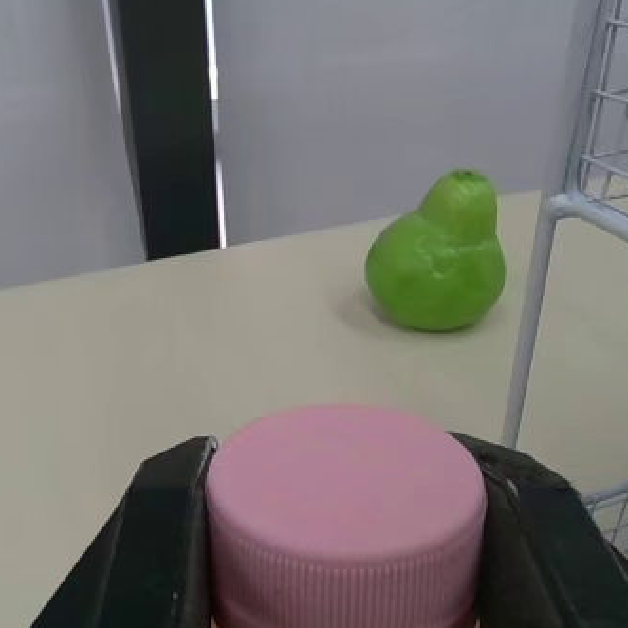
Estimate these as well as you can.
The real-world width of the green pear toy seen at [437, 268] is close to 0.077 metres.
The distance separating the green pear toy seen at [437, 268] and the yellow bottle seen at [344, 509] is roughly 0.335 metres.
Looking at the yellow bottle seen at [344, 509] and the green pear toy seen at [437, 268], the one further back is the green pear toy.
